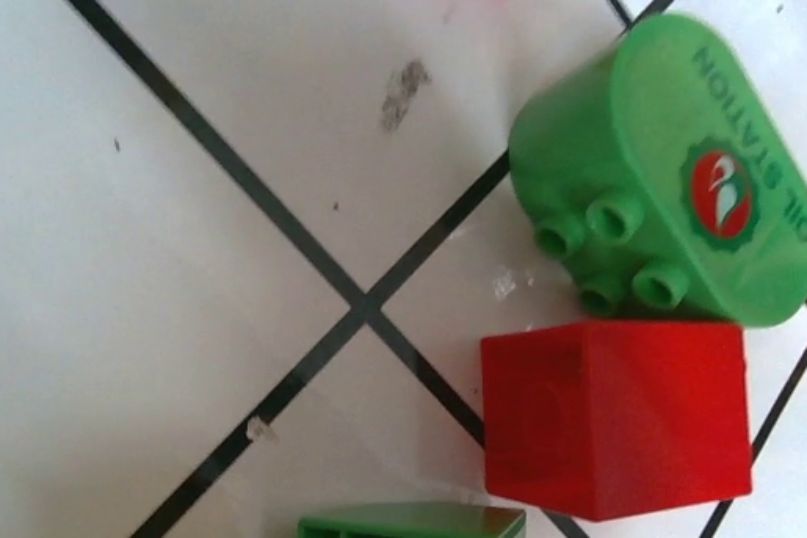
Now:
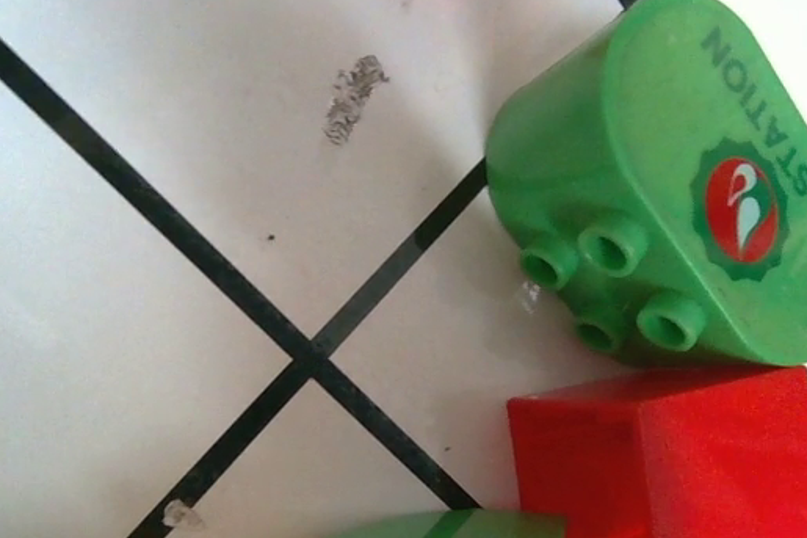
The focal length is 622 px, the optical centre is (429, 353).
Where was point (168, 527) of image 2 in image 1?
[249, 441]
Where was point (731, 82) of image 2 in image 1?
[714, 91]
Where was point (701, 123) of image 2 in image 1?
[689, 122]
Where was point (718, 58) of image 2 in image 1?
[705, 71]
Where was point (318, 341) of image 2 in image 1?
[372, 294]
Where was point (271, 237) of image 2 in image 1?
[336, 206]
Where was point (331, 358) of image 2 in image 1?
[381, 308]
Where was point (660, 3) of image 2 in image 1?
[658, 23]
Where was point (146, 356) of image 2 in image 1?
[235, 296]
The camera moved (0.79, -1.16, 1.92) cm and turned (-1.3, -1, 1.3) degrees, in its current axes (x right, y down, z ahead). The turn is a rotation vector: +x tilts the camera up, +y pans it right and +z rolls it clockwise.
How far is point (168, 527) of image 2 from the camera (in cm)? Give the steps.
Same point in image 1: (249, 441)
Lens distortion: small
With the camera's turn undone = (249, 441) rotated by (1.3, 1, -1.3) degrees = (263, 430)
Shift in y = 430 - 527 = -97 px
Pixels from centre = 430 - 353 = 77 px
Depth = (focal length · move down - pixels from centre · move ahead) / shift = (622 · (-1.16) - 77 · 1.92) / (-97) = (-721.52 - 147.84) / (-97) = -869.36 / (-97) = 9.0 cm
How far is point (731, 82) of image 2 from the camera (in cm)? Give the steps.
Same point in image 1: (714, 91)
Lens distortion: small
With the camera's turn undone = (714, 91) rotated by (1.3, 1, -1.3) degrees = (724, 65)
Shift in y = 65 - 82 = -17 px
Pixels from centre = 65 - 353 = -288 px
Depth = (focal length · move down - pixels from centre · move ahead) / shift = (622 · (-1.16) - (-288) · 1.92) / (-17) = (-721.52 - (-552.96)) / (-17) = -168.56 / (-17) = 9.9 cm
